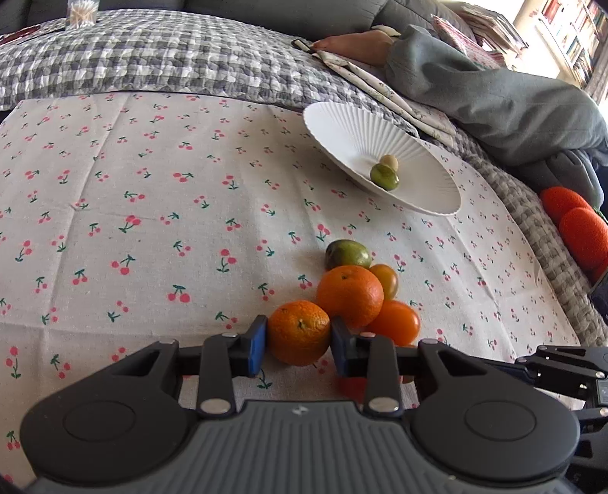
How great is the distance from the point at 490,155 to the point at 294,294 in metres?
0.705

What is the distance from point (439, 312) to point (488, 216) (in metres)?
0.278

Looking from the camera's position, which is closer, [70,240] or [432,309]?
[70,240]

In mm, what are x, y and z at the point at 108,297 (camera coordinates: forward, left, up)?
(143, 119, -30)

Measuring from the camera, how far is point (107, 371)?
0.063 meters

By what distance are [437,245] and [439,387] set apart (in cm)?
26.7

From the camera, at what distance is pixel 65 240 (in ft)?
0.492

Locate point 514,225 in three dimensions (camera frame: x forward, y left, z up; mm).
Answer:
(409, -375, 41)

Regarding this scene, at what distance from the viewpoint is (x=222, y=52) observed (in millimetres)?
332

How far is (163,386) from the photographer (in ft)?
0.210

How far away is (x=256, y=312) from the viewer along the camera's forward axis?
17.7 cm

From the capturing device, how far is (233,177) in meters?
0.248

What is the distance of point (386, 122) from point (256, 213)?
0.927 ft

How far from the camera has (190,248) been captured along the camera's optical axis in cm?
19.0

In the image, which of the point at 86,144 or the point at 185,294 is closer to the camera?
the point at 185,294

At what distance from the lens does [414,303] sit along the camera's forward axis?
231mm

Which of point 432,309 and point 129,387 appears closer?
point 129,387

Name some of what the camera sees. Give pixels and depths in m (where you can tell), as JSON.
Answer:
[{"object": "grey checked blanket", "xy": [149, 62], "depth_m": 0.282}, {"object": "green fruit", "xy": [348, 255], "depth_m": 0.209}, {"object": "orange tomato", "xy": [395, 322], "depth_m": 0.181}, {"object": "small orange mandarin", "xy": [299, 332], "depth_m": 0.133}, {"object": "grey garment", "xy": [495, 96], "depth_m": 0.479}, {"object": "green-brown tomato", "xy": [385, 280]}]
